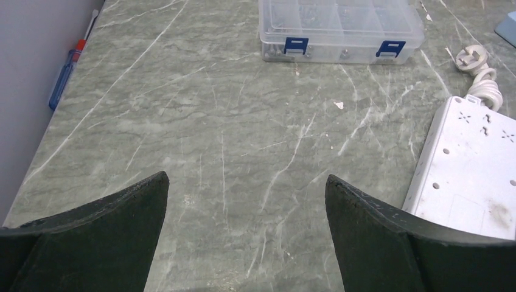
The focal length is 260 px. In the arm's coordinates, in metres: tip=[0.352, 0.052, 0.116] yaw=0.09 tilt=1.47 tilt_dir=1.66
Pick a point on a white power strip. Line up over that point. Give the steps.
White power strip: pixel (461, 196)
Where the gripper would land: (247, 229)
Gap right in the image ≈ 0.185 m
Gap up in the image ≈ 0.023 m
Image right, in the arm's axes = (cos(yaw), sin(yaw)) = (cos(0.09), sin(0.09)) = (0.996, 0.090)
Image up, in the arm's axes = (-sin(yaw), cos(yaw)) = (-0.090, 0.996)
Move = gap right * image right + gap up * image up = 0.185 * (0.996, 0.090) + 0.023 * (-0.090, 0.996) = (0.182, 0.040) m
New position = tip + move = (0.352, 0.052) + (0.182, 0.040) = (0.534, 0.092) m
Length of the move = sqrt(0.182^2 + 0.040^2) = 0.186 m
Lined up to begin with (within 0.02 m)? 0.186 >= 0.02, so no
